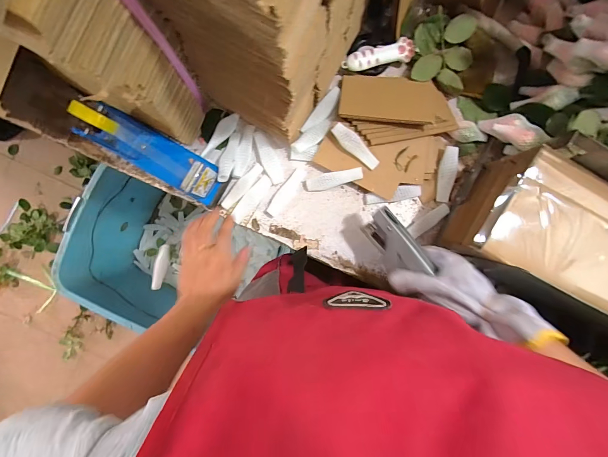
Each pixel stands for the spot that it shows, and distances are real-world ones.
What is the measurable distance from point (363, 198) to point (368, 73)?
0.200m

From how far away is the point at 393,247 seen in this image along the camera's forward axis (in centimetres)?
42.6

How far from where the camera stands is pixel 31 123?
0.431 metres

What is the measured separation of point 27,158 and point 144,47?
1461 mm

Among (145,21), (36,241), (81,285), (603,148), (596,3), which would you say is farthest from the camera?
(36,241)

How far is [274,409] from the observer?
142mm

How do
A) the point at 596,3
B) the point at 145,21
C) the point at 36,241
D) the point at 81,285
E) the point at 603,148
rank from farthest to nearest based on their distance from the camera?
the point at 36,241
the point at 81,285
the point at 596,3
the point at 603,148
the point at 145,21

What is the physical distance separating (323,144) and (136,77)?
26.5cm

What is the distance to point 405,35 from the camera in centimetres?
48.2

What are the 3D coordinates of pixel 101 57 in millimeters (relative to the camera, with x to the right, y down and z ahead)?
(-179, -151, 272)

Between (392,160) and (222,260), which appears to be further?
(392,160)

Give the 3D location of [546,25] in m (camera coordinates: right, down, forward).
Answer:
(0.352, -0.295, 0.448)

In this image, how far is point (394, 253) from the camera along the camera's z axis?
42.7 centimetres

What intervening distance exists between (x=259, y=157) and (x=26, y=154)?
4.670 ft

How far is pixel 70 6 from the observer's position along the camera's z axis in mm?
228

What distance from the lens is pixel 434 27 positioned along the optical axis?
1.540 ft

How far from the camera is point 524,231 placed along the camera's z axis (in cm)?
35.6

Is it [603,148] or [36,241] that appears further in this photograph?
[36,241]

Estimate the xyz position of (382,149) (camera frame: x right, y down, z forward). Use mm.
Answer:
(122, -122, 479)

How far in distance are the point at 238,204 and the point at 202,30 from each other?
24.4 cm

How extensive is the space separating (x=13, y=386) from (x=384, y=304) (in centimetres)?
185.2

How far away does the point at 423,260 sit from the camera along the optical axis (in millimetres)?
406
